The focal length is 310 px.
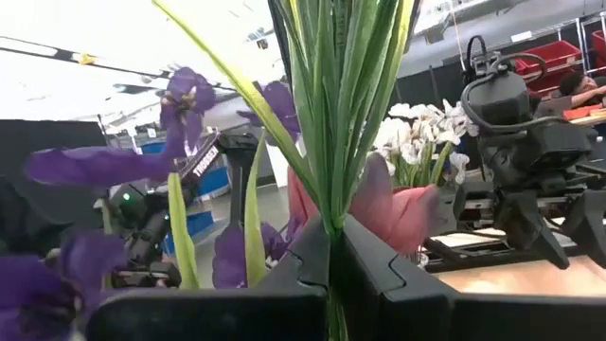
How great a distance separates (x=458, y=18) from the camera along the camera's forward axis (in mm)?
3957

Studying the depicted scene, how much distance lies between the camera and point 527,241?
32.3 cm

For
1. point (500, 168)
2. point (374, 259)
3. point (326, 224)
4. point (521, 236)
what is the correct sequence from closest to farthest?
point (374, 259)
point (326, 224)
point (521, 236)
point (500, 168)

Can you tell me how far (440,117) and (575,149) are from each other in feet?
0.44

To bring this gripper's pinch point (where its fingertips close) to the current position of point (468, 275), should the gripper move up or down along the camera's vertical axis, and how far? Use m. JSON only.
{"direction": "down", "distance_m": 0.184}

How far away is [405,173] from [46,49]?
13.658ft

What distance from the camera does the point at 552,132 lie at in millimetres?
319

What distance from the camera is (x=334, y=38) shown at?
0.09 meters

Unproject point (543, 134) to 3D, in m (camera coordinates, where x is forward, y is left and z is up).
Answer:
(0.321, -0.254, 0.038)

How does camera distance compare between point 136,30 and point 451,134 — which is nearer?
point 451,134

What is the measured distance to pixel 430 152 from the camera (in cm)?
36.0

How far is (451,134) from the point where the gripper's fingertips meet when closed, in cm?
30.2

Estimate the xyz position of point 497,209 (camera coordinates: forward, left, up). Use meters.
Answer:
(0.354, -0.225, -0.045)

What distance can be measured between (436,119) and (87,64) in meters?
4.18

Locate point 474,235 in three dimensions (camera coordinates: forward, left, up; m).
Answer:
(0.712, -0.399, -0.150)

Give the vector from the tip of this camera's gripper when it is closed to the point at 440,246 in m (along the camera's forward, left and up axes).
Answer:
(0.523, -0.273, -0.138)

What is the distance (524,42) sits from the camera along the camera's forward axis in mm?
3431

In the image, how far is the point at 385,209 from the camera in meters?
0.15

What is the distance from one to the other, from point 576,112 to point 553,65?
1.07m

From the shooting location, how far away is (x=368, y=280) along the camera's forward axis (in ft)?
0.22

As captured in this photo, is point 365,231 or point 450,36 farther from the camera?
point 450,36

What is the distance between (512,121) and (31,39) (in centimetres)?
420.9

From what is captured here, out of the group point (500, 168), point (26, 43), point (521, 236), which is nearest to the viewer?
point (521, 236)

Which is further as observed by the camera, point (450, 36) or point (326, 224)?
point (450, 36)

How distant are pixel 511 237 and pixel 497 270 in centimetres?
29.7

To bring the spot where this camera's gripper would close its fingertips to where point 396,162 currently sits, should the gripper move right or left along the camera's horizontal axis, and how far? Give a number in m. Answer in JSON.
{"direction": "right", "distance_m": 0.100}

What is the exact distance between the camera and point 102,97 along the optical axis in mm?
3666
